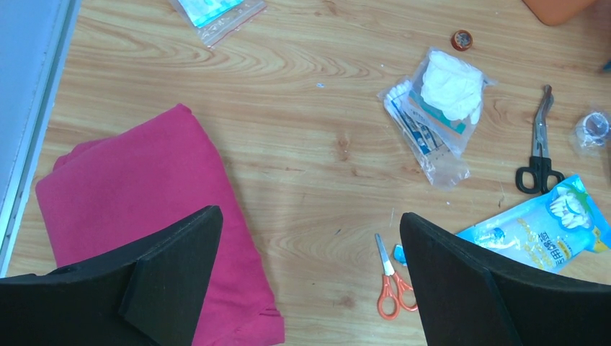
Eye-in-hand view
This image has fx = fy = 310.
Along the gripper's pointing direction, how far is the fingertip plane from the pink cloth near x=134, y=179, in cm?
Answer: about 9.1 centimeters
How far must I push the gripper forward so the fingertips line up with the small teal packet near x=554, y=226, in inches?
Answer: about 4.2 inches
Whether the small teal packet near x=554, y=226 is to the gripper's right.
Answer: yes
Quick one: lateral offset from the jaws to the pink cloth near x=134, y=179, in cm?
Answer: 16.0 centimeters to the left
